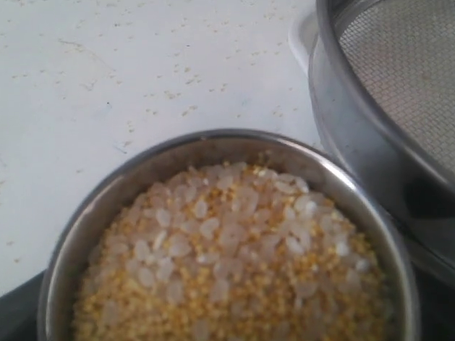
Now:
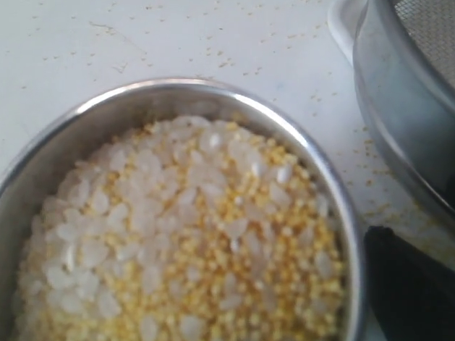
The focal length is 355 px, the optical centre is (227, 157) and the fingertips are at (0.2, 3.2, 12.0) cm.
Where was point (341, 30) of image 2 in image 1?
[300, 48]
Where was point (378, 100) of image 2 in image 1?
[329, 117]
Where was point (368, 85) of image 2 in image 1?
[321, 101]
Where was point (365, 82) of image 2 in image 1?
[318, 100]
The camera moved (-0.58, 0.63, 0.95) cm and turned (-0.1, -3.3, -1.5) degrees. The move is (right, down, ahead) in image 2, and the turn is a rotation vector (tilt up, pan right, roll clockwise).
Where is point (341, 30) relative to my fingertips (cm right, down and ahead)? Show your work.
Same point in image 1: (300, 48)
Lens distortion: small
Without the rotation = (300, 48) rotated by (0.1, 3.3, 1.5) degrees = (325, 48)
Parallax in y = 48 - 30 = 18 px
Pixels from centre = 48 - 157 = -109 px
Depth = (focal length * move down - pixels from centre * move ahead) / parallax = (355 * 0.63 - (-109) * 0.95) / 18 = (223.65 - (-103.55)) / 18 = 327.2 / 18 = 18.2 cm
Right of the camera = (x - centre x) * depth / focal length = (341 - 227) * 18.2 / 355 = 5.8 cm
Down from the camera = (y - centre y) * depth / focal length = (30 - 157) * 18.2 / 355 = -6.5 cm
Offset = (right, down, depth) - fingertips = (5.8, -6.5, 18.2) - (0.2, 3.2, 12.0) = (5.6, -9.7, 6.2) cm
Between the fingers? no
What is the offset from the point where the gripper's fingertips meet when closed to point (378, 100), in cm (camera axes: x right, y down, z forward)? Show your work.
Same point in image 1: (329, 117)
Lens distortion: small
Without the rotation = (329, 117) rotated by (0.1, 3.3, 1.5) degrees = (353, 119)
Parallax in x = 353 - 378 = -25 px
Pixels from centre = 353 - 227 = 126 px
Depth = (focal length * move right - pixels from centre * move ahead) / parallax = (355 * (-0.58) - 126 * 0.95) / (-25) = (-205.9 - 119.7) / (-25) = -325.6 / (-25) = 13.0 cm
Right of the camera = (x - centre x) * depth / focal length = (378 - 227) * 13.0 / 355 = 5.5 cm
Down from the camera = (y - centre y) * depth / focal length = (100 - 157) * 13.0 / 355 = -2.1 cm
Offset = (right, down, depth) - fingertips = (5.5, -2.1, 13.0) - (0.2, 3.2, 12.0) = (5.3, -5.3, 1.0) cm
Between the fingers? no
